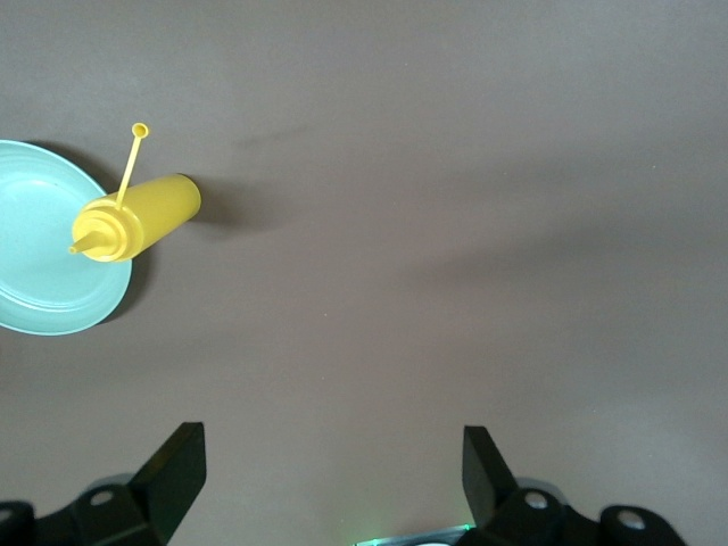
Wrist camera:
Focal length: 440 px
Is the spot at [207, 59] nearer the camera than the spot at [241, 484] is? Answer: Yes
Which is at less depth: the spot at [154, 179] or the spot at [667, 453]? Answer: spot at [154, 179]
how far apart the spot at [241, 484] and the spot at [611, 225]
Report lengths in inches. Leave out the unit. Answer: 21.7
